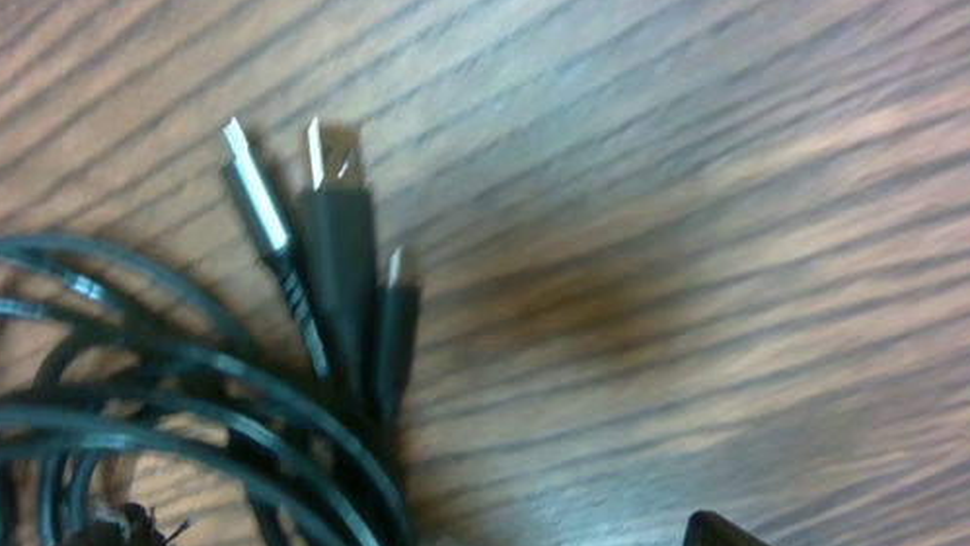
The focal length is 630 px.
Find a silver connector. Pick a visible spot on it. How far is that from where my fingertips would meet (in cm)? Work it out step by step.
Where the fingertips would meet: pixel (429, 541), depth ~ 9.5 cm
Silver connector: pixel (334, 156), depth ~ 13.7 cm
Ahead = object depth - fingertip depth = 13.7 - 9.5 = 4.2 cm
Right of the fingertips ~ -2.1 cm
Down from the fingertips ~ -6.8 cm
Total distance = sqrt(ahead**2 + right**2 + down**2) = sqrt(4.2**2 + (-2.1)**2 + (-6.8)**2) = 8.3 cm
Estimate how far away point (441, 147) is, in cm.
13.4
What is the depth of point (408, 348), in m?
0.138
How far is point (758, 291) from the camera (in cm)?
12.9
